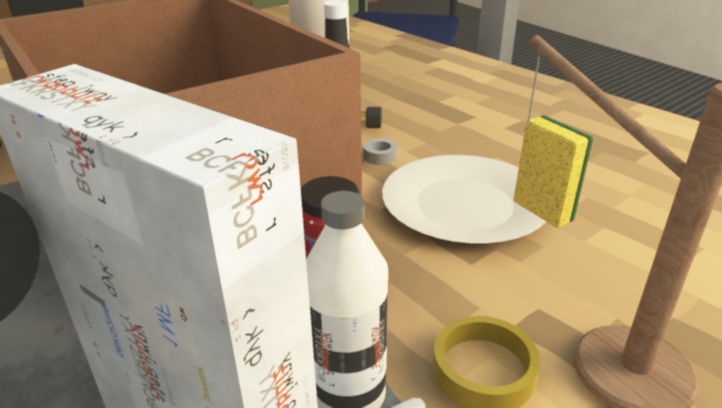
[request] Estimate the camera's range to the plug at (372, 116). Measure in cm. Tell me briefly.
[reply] Maybe 94.7cm.
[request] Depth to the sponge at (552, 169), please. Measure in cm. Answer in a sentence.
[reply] I'd say 51.8cm.
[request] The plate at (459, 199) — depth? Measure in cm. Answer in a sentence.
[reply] It's roughly 76.5cm from the lens.
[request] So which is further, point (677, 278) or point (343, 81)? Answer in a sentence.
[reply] I'd go with point (343, 81).
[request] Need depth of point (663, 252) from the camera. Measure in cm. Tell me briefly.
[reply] Somewhere near 43.8cm.
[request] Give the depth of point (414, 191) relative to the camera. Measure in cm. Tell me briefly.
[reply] Roughly 77.7cm from the viewpoint.
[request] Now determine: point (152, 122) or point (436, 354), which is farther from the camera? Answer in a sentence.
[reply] The farther one is point (436, 354).
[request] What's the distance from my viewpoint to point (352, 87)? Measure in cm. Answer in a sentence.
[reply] I'd say 62.1cm.
